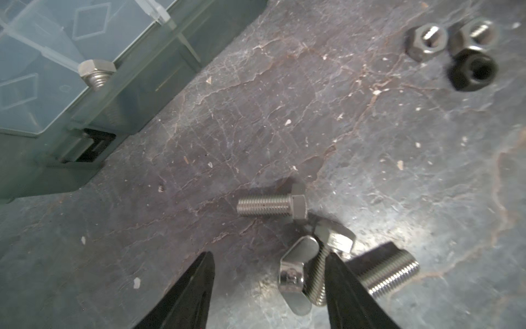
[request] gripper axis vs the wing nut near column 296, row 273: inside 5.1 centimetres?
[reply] Yes
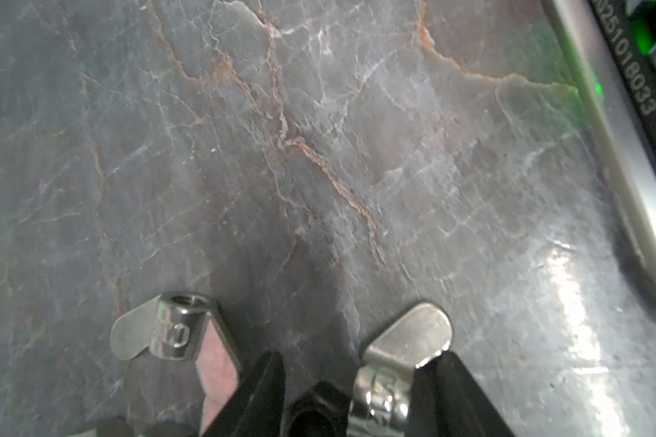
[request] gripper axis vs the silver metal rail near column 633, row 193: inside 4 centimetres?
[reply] No
